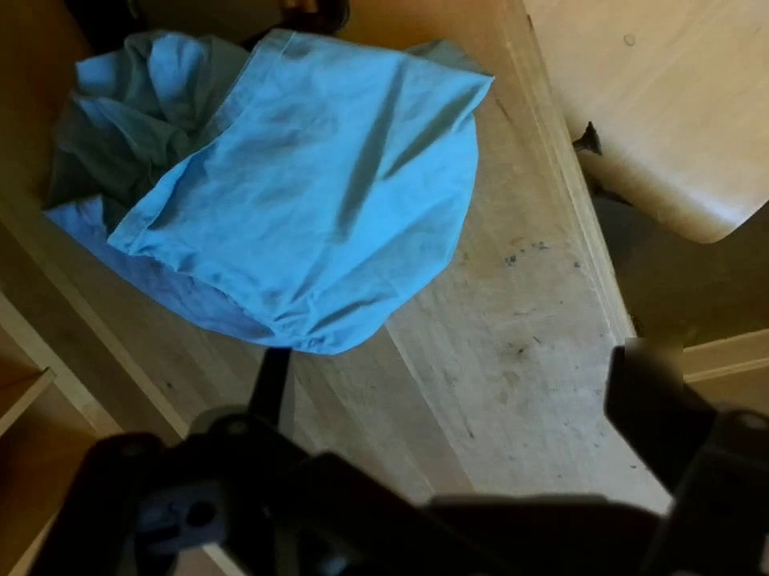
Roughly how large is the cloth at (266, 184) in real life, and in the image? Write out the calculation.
True size ≈ 32.0 cm
Edges: (54, 162), (467, 206)
Size in pixels = √((467 − 54)² + (206 − 162)²) = 415 px
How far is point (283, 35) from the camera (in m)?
0.348
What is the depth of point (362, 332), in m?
0.470
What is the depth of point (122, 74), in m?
0.387
